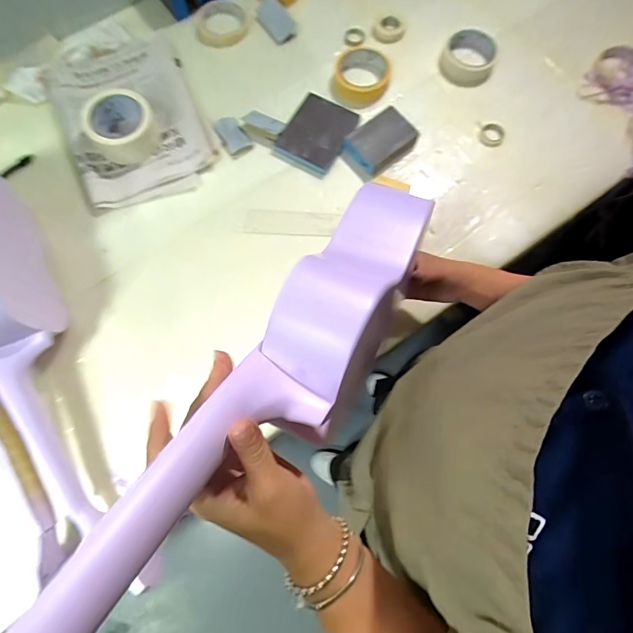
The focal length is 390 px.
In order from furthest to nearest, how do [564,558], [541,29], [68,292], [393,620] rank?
[541,29] > [68,292] > [393,620] > [564,558]

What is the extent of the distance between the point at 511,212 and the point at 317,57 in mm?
407

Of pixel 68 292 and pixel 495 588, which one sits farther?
pixel 68 292

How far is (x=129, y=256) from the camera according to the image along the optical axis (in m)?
0.568

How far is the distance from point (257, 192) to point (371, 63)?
281 millimetres

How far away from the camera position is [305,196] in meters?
0.603

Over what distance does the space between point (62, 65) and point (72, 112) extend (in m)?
0.102

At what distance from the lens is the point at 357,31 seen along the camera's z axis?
0.628 metres

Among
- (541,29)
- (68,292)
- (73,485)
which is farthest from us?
(541,29)

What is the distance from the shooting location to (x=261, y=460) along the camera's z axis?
8.96 inches

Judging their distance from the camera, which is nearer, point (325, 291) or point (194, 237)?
point (325, 291)

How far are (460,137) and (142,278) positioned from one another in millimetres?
537

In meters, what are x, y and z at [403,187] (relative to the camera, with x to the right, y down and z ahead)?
(0.135, -0.201, 0.601)

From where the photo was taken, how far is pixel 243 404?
0.794 ft

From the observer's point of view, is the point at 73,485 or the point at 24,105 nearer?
the point at 73,485

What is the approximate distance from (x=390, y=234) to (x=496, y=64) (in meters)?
0.442

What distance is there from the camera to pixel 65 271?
560 millimetres

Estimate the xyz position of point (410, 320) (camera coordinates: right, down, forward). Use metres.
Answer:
(0.135, 0.005, 0.556)

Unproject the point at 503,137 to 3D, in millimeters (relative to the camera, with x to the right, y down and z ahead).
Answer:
(282, -270, 582)

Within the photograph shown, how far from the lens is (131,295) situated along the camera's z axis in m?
0.571

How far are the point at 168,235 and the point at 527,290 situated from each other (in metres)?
0.489

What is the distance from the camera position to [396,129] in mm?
587

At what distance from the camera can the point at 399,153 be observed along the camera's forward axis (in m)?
0.595
